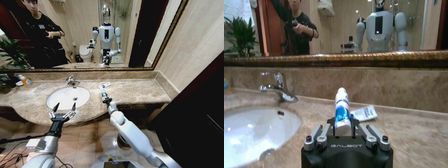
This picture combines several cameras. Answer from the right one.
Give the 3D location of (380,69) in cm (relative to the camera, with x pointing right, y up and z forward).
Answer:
(18.9, 5.2, 48.8)

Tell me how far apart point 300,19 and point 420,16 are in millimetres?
1973

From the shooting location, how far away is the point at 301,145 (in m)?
0.314

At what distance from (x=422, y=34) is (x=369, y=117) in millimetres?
1982

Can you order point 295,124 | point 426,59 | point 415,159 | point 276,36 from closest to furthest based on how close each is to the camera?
point 415,159, point 426,59, point 295,124, point 276,36

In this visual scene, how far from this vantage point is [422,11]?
189.6cm

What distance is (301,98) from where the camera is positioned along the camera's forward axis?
0.642m

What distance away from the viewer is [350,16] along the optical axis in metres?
2.930

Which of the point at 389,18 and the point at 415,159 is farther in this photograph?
the point at 389,18

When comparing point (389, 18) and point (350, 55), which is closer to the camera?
point (350, 55)

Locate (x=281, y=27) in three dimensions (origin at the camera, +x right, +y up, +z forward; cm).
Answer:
(-110.0, 86.4, 224.1)

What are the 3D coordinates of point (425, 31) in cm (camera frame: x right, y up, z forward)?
(137.5, 63.2, 176.1)

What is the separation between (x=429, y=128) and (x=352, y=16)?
293.8cm

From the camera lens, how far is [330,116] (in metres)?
0.452

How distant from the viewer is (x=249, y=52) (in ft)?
3.507

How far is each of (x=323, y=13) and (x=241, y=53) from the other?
1.927m

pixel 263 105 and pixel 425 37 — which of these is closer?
pixel 263 105

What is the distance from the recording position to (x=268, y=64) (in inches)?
28.40

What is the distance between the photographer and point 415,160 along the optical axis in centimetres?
25.3

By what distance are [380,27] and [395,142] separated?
111.1 centimetres

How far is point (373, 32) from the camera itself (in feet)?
4.045

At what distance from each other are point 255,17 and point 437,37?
2336 mm

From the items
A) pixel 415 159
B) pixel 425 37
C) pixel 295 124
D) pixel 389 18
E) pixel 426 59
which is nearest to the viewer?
pixel 415 159
